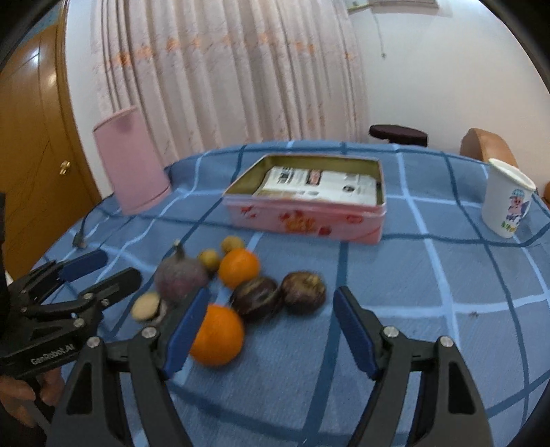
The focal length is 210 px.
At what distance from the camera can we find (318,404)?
0.10m

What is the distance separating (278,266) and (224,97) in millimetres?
1233

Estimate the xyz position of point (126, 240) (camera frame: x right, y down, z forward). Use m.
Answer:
(-0.247, 0.010, 0.306)

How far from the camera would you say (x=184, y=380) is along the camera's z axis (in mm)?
126

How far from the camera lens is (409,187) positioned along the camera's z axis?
0.29 m

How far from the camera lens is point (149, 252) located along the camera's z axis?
0.27m

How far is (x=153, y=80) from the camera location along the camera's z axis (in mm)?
720

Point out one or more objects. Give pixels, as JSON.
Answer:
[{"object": "printed paper cup", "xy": [507, 203]}]

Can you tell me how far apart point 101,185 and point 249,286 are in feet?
3.82

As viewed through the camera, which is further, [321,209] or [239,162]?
[239,162]

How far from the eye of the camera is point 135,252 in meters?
0.28

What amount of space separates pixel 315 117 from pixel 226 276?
1.79m

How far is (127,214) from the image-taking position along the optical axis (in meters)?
0.41

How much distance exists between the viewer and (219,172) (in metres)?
0.42

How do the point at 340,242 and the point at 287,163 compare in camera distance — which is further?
the point at 287,163

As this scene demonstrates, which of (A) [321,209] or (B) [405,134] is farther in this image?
(B) [405,134]

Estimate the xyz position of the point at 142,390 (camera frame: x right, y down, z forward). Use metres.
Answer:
(-0.038, 0.046, 0.041)

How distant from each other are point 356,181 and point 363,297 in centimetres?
22.3
